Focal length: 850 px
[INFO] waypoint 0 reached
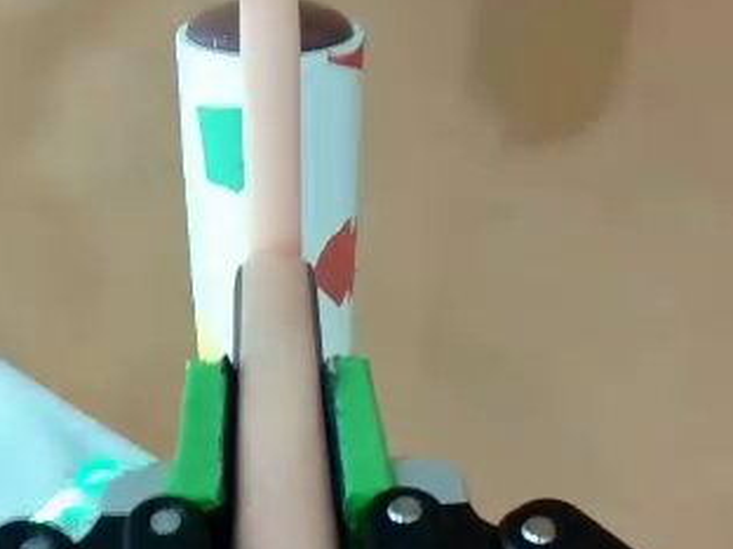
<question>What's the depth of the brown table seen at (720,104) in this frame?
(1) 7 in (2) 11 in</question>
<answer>2</answer>
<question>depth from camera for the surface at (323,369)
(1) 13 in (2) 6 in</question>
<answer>2</answer>
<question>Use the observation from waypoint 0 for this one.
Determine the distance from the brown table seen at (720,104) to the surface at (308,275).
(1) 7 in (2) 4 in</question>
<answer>1</answer>
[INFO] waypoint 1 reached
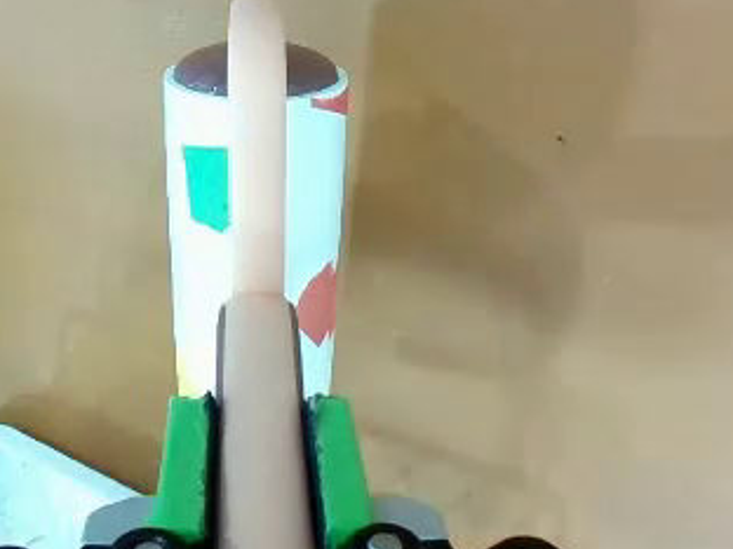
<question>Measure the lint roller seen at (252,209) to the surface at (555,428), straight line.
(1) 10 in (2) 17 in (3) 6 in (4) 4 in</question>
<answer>3</answer>
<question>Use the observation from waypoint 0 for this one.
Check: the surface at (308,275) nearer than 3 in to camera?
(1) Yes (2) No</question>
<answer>2</answer>
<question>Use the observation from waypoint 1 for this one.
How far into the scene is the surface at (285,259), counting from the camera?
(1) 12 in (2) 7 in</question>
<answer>2</answer>
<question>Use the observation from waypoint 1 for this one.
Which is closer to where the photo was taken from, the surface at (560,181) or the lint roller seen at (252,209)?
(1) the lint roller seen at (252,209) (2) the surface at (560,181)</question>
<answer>1</answer>
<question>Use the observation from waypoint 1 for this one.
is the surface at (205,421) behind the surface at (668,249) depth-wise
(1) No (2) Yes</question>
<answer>1</answer>
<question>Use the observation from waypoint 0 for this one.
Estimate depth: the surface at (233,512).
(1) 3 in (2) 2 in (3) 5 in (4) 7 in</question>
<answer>3</answer>
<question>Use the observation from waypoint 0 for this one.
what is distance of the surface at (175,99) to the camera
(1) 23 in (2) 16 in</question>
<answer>2</answer>
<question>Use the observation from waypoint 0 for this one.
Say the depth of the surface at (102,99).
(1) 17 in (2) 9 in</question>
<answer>1</answer>
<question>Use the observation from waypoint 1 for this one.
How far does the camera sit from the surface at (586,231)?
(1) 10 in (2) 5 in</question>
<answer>1</answer>
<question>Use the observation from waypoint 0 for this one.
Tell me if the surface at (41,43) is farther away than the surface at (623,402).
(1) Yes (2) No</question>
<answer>1</answer>
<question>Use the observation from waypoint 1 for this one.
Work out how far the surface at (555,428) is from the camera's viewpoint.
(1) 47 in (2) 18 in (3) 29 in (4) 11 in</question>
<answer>4</answer>
